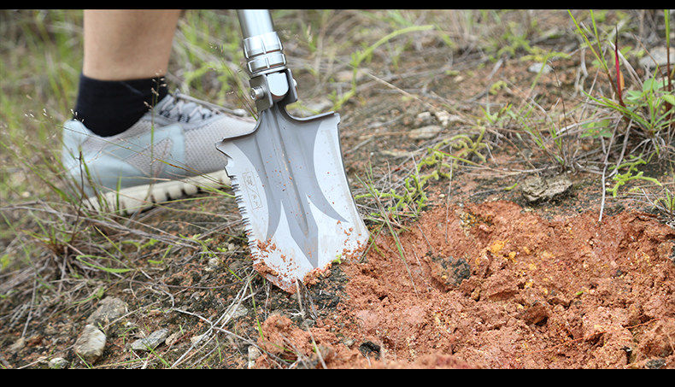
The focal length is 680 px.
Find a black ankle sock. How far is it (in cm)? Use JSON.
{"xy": [115, 102], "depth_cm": 78.7}
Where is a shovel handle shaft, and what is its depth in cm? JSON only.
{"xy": [261, 43], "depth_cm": 68.6}
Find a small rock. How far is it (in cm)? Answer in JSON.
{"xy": [544, 188], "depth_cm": 69.2}
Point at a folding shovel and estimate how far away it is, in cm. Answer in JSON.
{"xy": [288, 171], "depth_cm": 70.6}
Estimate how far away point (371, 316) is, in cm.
62.4
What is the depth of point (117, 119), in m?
0.798
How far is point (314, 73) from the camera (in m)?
1.075
